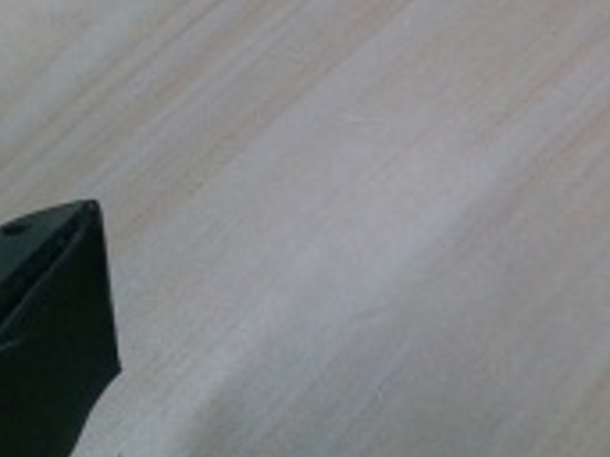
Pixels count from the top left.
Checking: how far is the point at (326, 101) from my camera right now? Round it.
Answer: 17 cm
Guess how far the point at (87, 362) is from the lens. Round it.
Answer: 9 cm
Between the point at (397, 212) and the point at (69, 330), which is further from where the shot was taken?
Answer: the point at (397, 212)
